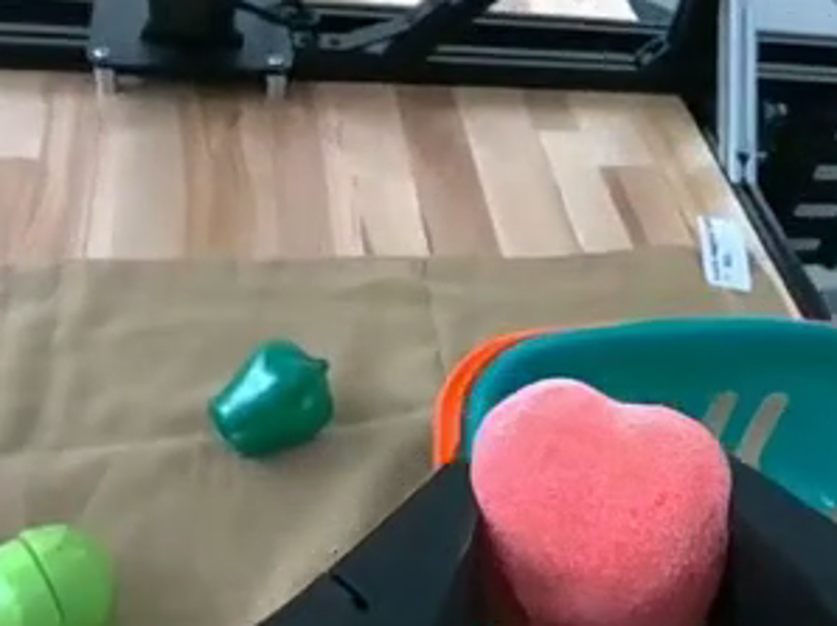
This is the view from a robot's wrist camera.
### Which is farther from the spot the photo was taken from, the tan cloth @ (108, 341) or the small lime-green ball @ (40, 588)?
The tan cloth

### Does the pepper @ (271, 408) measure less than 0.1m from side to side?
Yes

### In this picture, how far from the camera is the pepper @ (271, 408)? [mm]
410mm

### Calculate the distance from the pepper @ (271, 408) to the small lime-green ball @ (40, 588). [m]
0.12m

